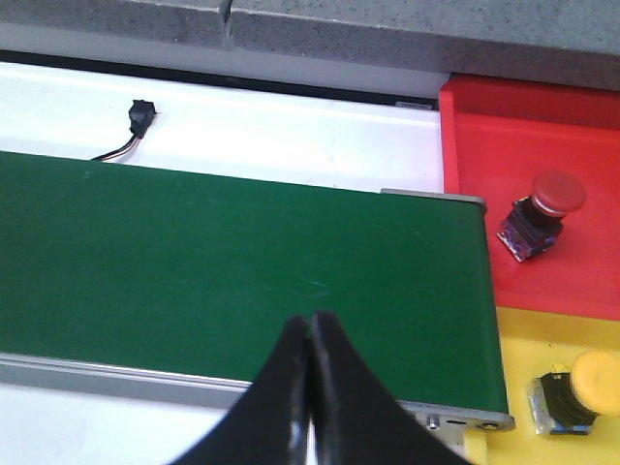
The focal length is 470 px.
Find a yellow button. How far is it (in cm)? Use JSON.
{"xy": [579, 387], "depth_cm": 27.2}
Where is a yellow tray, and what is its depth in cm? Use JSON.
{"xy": [542, 343], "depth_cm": 35.3}
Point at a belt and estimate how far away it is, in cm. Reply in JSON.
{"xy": [243, 263], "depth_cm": 31.2}
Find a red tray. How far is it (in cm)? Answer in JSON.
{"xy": [523, 136], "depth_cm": 47.8}
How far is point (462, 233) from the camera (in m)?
0.328
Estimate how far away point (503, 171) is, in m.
0.452
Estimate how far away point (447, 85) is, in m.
0.469
